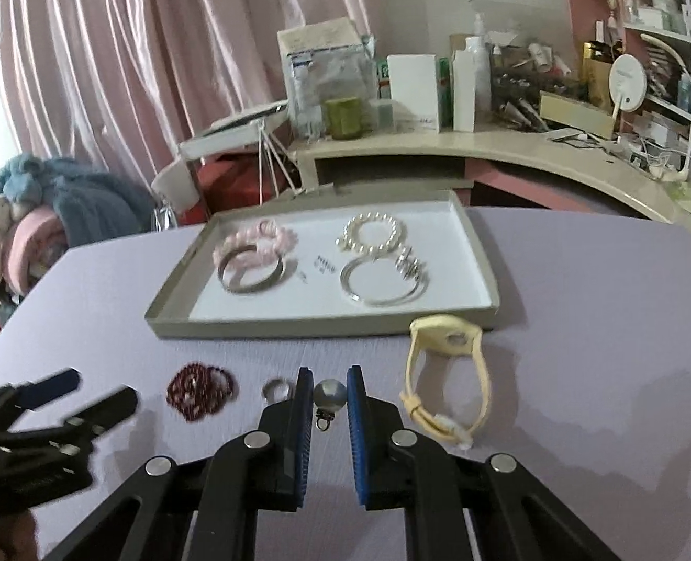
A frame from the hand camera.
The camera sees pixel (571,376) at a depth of 7.1in.
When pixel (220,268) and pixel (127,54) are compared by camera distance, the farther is pixel (127,54).
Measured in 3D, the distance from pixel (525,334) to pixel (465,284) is 2.8in.
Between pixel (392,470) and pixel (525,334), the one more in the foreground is pixel (392,470).
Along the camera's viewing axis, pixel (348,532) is 5.3in out.
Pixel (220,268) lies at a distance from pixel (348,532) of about 10.5in.
